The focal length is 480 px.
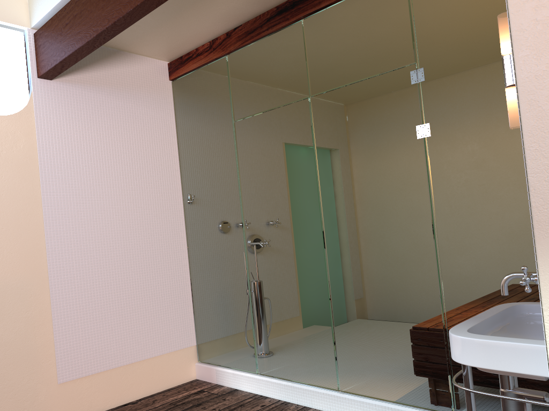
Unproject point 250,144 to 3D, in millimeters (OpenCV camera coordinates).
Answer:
(-165, -539, 3209)

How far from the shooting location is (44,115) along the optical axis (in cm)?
305

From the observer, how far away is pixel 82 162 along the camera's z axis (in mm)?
3187

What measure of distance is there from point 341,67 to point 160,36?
140 cm

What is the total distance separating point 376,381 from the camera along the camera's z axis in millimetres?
2648

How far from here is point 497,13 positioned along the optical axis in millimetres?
2127

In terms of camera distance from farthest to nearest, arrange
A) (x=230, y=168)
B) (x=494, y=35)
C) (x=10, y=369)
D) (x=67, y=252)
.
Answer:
(x=230, y=168), (x=67, y=252), (x=10, y=369), (x=494, y=35)

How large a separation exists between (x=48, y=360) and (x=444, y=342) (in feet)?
7.65

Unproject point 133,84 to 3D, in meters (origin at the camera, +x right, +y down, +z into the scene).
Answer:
(-1.05, -1.05, 3.55)

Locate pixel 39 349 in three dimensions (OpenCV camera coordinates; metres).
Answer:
(-1.44, 0.76, 2.91)

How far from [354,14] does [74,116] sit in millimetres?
1916

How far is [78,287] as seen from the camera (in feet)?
10.2

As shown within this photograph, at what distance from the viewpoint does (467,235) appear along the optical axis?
224 cm

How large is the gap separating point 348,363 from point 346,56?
5.77 feet

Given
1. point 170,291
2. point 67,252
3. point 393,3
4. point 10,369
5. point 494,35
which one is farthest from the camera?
point 170,291

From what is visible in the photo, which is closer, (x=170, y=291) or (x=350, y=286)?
(x=350, y=286)

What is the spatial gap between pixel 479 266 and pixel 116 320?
2351 mm

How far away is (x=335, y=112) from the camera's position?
8.95ft

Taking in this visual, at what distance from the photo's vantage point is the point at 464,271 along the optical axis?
7.41 feet

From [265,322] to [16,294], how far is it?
154cm

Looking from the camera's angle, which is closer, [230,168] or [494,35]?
[494,35]

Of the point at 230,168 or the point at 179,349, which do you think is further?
the point at 179,349

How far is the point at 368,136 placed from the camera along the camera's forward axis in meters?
2.58
